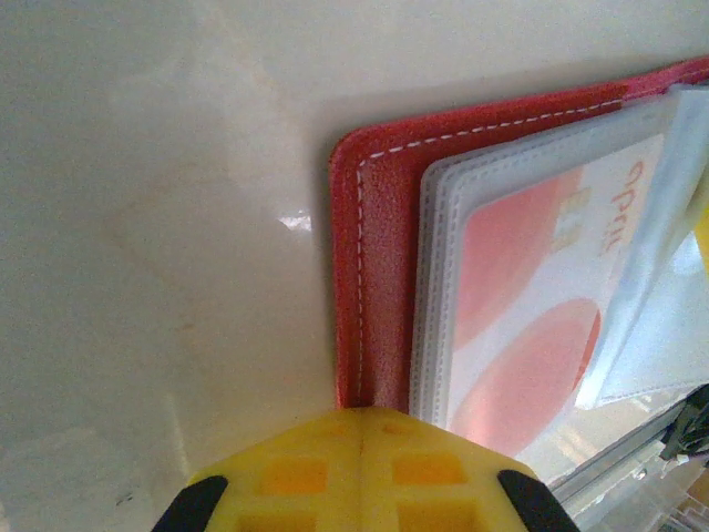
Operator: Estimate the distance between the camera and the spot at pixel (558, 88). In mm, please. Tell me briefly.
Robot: Roughly 75 mm.
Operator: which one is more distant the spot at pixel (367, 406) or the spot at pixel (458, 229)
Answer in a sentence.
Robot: The spot at pixel (367, 406) is deeper.
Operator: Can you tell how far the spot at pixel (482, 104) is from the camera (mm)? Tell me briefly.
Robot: 68 mm or so.
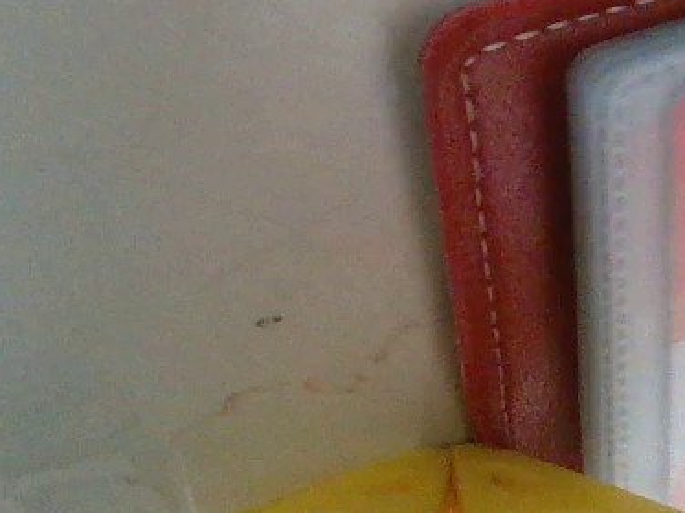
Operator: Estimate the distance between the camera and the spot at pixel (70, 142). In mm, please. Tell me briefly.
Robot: Roughly 56 mm.
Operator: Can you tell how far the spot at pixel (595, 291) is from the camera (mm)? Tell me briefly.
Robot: 74 mm or so.
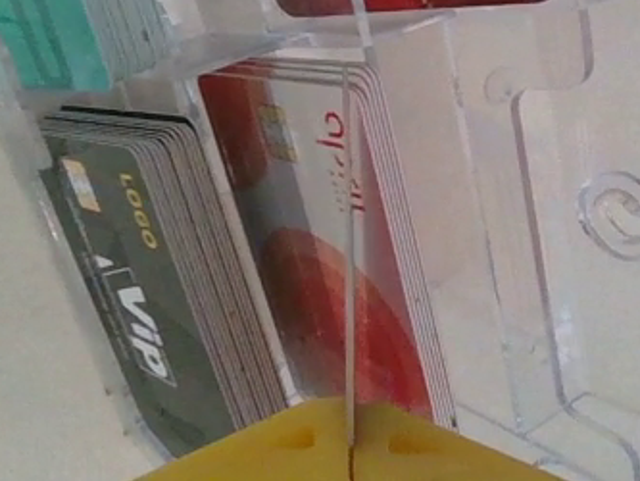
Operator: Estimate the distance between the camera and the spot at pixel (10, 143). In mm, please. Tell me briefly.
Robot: Roughly 168 mm.
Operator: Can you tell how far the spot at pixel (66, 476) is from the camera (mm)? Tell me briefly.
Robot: 199 mm or so.
